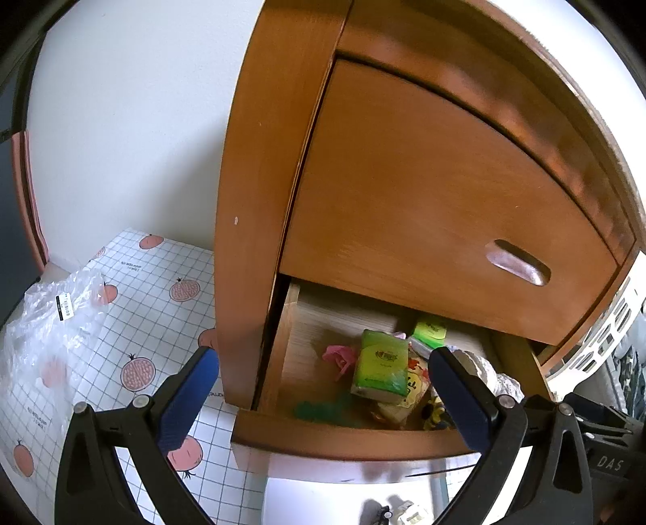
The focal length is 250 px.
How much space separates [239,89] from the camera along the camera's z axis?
0.092m

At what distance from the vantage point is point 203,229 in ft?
1.843

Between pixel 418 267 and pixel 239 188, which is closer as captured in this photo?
pixel 239 188

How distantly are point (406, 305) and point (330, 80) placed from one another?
157 millimetres

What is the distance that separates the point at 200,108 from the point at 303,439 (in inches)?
22.66

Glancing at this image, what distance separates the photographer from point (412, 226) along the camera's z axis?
14.0cm

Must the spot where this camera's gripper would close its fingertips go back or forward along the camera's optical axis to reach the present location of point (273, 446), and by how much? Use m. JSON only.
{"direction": "back", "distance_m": 0.041}

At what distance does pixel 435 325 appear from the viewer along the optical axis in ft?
0.984

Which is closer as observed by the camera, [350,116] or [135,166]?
[350,116]

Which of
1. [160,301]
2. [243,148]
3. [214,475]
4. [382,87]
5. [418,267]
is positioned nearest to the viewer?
[382,87]

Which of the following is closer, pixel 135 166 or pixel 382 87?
pixel 382 87

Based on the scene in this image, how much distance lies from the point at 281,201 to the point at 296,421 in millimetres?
113

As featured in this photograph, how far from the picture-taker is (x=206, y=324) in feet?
1.404

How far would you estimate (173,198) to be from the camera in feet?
1.671

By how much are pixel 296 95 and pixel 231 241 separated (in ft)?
0.311

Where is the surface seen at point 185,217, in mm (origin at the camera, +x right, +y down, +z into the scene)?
(-342, -152, 542)

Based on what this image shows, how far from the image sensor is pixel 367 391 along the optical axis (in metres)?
0.189

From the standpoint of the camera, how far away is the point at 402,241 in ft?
0.483

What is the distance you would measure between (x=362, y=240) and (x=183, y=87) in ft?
1.781

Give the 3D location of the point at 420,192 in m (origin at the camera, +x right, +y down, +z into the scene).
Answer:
(0.056, -0.049, 0.127)

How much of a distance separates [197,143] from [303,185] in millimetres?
468

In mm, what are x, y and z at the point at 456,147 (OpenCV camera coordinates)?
(73, -72, 108)

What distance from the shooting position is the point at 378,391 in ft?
0.613

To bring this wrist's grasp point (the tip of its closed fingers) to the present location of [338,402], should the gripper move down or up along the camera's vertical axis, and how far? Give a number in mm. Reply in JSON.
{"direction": "down", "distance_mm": 76}

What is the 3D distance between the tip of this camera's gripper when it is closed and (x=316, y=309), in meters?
0.154

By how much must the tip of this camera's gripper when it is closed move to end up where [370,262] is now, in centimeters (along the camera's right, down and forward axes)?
(3.2, -4.5, 2.7)

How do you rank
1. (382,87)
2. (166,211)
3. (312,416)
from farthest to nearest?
(166,211), (312,416), (382,87)
